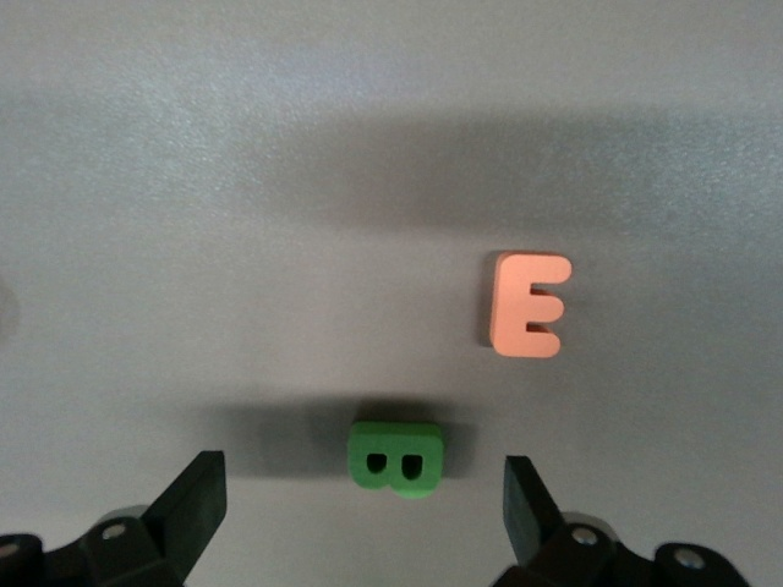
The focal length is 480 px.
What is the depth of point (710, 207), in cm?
14.1
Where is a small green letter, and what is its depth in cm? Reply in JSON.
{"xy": [398, 455], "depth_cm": 15.7}
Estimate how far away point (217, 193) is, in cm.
14.2
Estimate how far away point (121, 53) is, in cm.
13.2
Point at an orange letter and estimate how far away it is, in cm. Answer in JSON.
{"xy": [520, 306], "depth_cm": 14.3}
